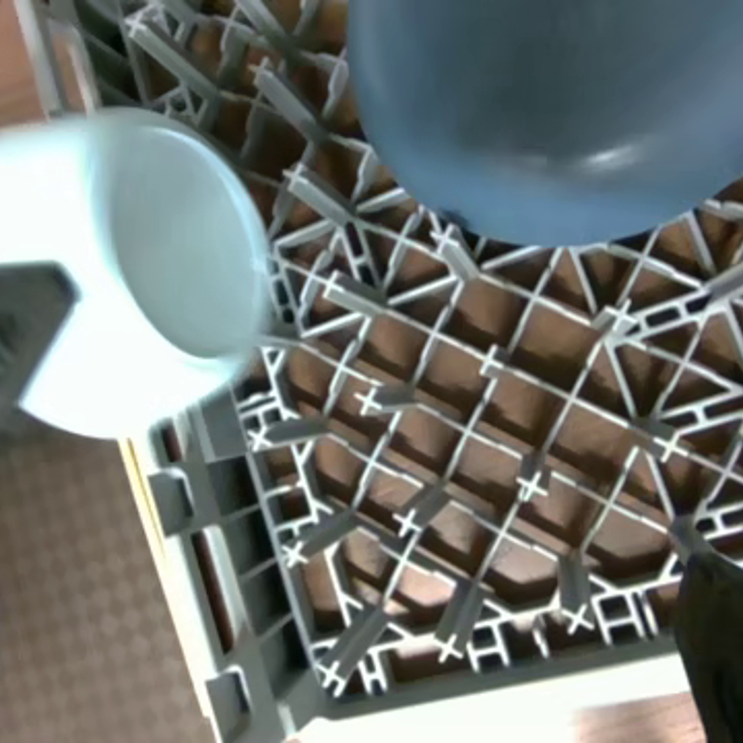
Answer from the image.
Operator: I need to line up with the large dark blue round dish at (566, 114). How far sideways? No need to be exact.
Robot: Just about 3 in right.
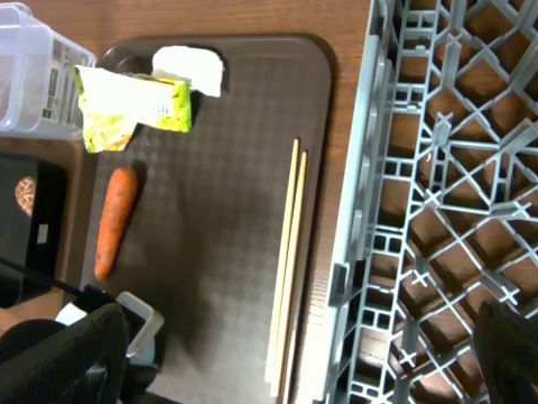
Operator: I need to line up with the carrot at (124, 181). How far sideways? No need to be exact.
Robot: Just about 8 in left.
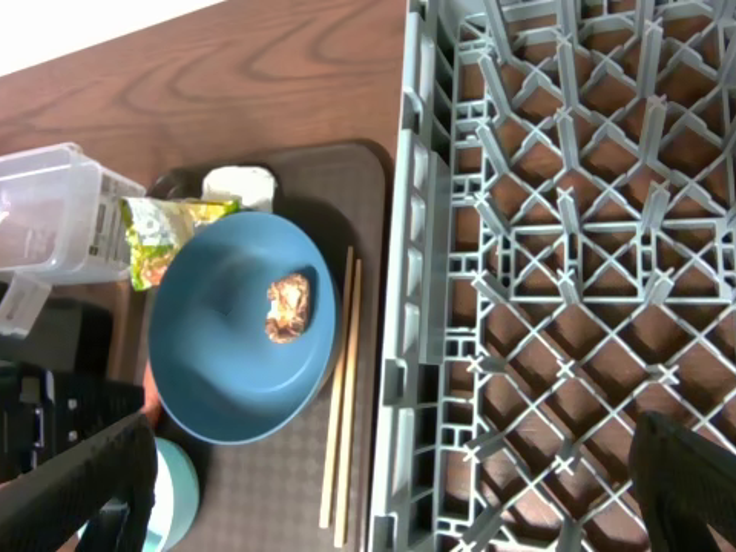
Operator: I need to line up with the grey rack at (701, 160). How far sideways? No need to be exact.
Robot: Just about 8 in right.
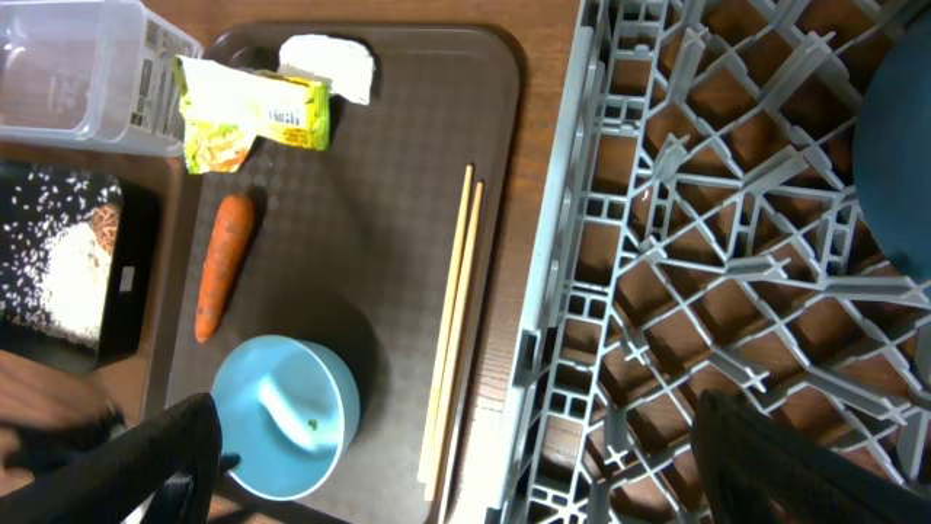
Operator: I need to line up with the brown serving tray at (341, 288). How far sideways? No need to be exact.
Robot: Just about 4 in left.
